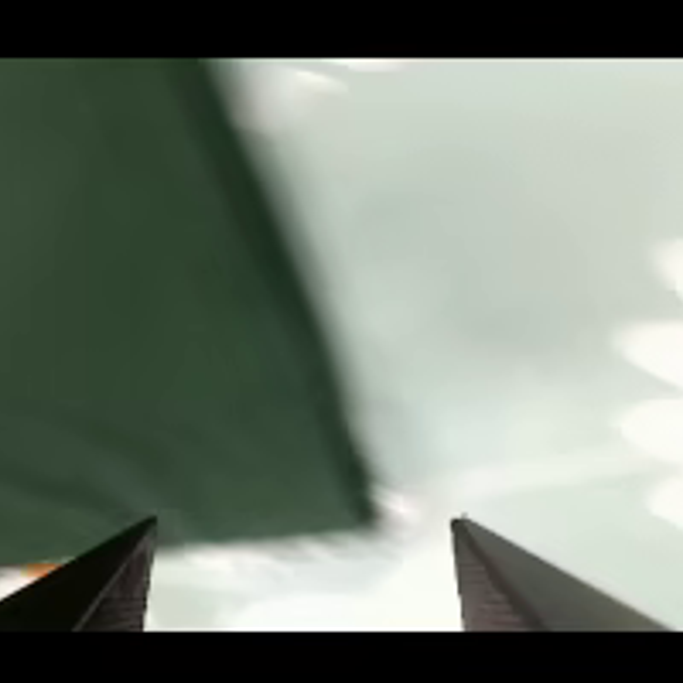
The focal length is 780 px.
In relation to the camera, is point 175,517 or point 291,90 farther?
point 175,517

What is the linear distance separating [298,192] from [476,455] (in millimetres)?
87

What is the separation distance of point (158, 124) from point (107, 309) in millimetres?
71

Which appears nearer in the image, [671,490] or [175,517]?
[671,490]

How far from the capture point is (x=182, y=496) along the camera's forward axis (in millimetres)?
286

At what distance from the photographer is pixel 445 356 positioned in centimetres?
21.2

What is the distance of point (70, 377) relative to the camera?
0.293 m

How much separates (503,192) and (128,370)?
151 mm

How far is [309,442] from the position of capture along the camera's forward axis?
24.6cm

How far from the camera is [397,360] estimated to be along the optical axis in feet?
0.720

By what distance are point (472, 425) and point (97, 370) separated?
0.144 meters

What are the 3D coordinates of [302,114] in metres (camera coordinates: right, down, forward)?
(-0.010, -0.059, 0.208)

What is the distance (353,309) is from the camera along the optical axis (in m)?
0.220

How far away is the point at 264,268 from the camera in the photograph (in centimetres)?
23.1

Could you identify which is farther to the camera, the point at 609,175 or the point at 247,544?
the point at 247,544

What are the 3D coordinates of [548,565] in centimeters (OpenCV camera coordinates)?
(4.3, 4.6, 16.3)

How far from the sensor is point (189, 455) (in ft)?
0.906

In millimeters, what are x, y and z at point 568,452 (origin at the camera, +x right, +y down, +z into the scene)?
(58, 29, 204)

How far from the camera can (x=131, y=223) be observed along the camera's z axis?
0.250 metres

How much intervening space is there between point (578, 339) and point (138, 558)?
0.115m
